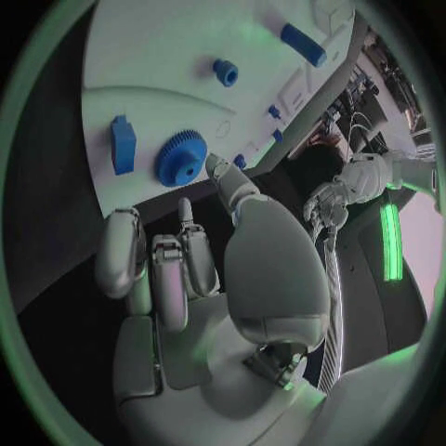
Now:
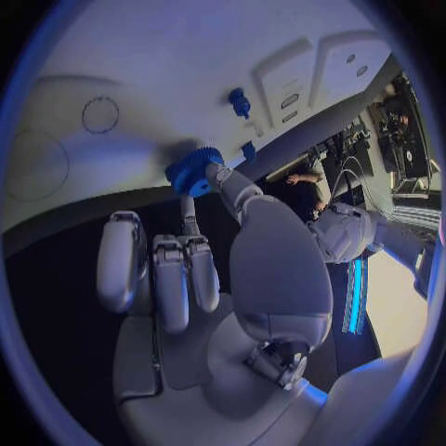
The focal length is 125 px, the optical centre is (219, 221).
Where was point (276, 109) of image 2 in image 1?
[290, 105]
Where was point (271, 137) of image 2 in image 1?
[290, 120]
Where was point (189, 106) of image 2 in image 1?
[253, 120]
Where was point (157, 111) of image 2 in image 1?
[241, 125]
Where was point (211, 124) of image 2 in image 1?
[260, 126]
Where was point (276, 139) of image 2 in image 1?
[293, 121]
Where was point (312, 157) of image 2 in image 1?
[327, 122]
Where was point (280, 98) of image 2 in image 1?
[291, 100]
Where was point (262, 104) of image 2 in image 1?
[283, 106]
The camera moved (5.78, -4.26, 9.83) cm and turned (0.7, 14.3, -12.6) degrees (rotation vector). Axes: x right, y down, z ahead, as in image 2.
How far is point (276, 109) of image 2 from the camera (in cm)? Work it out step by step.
Match in image 1: (290, 105)
Lens distortion: too large to triangulate
Estimated depth ≈ 11.2 cm
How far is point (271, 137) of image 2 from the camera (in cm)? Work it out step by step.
Match in image 1: (290, 120)
Lens distortion: too large to triangulate
Estimated depth ≈ 20.1 cm
